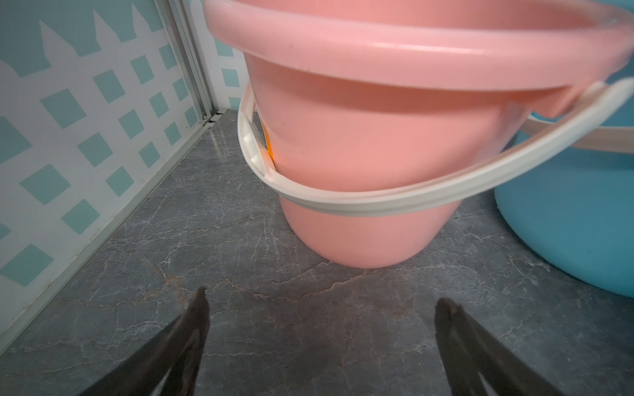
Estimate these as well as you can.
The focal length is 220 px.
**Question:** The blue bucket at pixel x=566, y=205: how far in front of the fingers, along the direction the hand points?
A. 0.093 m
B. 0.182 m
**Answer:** A.

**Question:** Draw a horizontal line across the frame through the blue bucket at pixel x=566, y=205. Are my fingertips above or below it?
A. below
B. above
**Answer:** A.

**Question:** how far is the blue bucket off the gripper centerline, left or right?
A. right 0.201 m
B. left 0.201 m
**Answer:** A.

